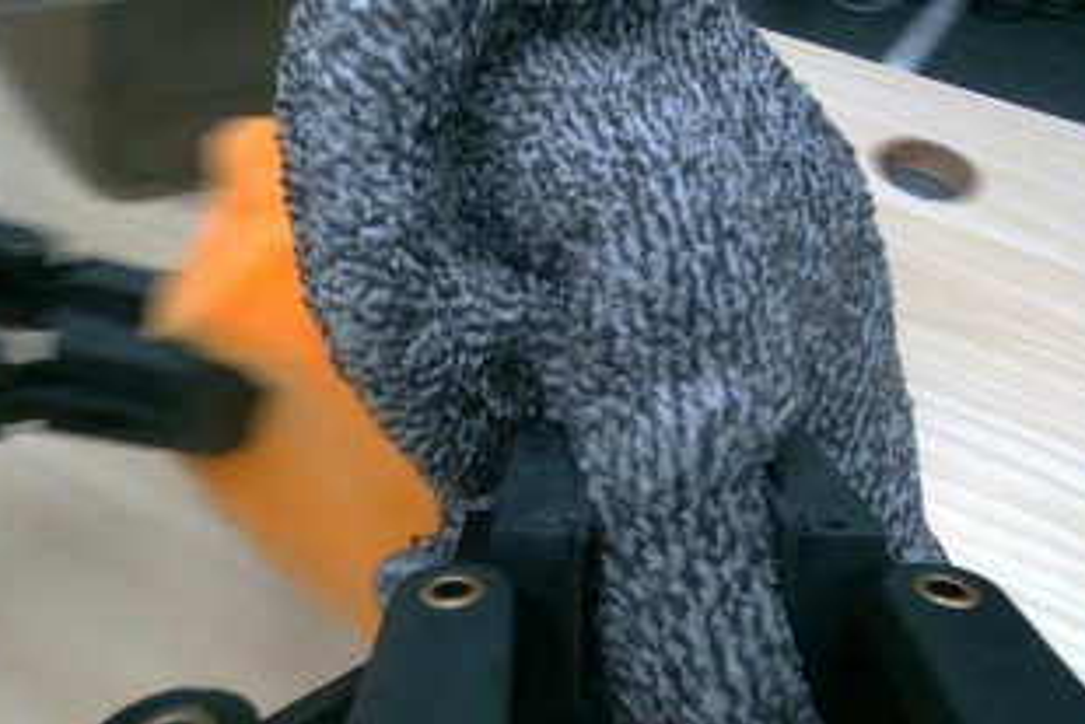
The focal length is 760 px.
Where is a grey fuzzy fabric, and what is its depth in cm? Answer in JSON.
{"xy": [589, 246], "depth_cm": 8.1}
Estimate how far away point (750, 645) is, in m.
0.07
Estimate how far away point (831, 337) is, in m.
0.09
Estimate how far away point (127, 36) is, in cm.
26.6
